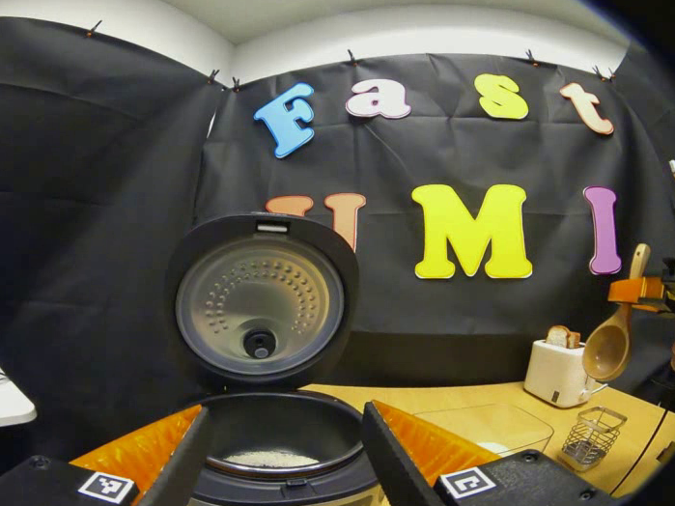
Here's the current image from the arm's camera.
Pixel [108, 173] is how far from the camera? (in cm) 65.6
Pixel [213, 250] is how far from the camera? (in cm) 26.9
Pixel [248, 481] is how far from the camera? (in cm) 16.0
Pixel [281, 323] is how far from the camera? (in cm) 33.5
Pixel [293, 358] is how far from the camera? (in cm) 34.7
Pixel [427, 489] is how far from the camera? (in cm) 6.4
